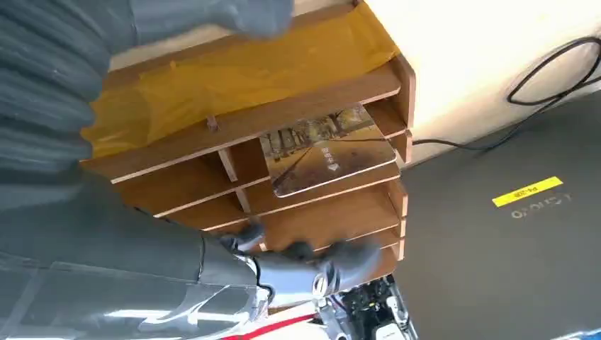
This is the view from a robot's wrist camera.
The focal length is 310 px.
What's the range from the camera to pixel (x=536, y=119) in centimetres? 43.5 cm
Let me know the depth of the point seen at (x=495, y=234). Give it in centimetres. 35.2 cm
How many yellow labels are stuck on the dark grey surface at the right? One label.
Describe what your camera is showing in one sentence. A dark grey robotic arm is in front of a brown wooden shelf unit with several compartments, with a flat printed rectangular item resting against it and a black cable on the pale surface nearby.
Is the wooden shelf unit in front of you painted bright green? No, the shelf unit is brown.
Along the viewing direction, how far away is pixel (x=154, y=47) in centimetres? 18.5 cm
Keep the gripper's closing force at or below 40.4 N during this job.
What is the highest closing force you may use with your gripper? The highest closing force allowed is 40.4 N.
